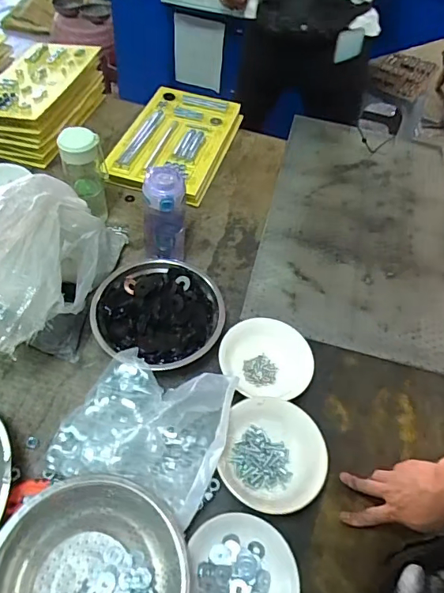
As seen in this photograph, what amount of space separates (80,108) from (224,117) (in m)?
0.36

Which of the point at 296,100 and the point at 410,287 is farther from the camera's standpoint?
the point at 296,100

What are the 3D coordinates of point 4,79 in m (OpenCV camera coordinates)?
(-0.514, -0.513, 1.029)

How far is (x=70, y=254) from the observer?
0.77 m

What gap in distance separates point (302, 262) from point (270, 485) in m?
0.43

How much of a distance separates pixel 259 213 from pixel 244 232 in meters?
0.08

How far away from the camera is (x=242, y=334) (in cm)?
72.7

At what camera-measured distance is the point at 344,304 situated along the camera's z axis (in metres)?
0.85

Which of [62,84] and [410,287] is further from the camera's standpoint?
[62,84]

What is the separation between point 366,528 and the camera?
0.63 meters

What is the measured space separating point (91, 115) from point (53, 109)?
0.13m

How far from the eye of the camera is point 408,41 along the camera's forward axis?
1457 mm

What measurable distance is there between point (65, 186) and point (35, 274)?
231mm

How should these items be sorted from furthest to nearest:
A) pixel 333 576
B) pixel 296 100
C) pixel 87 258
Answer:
1. pixel 296 100
2. pixel 87 258
3. pixel 333 576

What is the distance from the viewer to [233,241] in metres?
0.94

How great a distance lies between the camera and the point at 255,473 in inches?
25.13

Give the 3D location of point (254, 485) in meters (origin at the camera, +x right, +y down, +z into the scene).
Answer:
(0.043, 0.251, 0.631)

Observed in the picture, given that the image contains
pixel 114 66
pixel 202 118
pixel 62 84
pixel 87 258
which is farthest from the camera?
pixel 114 66

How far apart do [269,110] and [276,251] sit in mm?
649

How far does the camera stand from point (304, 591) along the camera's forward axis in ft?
1.95

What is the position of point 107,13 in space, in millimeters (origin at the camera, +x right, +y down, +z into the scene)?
(-525, -1302, 2005)

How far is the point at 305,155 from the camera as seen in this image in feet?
3.71

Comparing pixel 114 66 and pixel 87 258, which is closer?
pixel 87 258
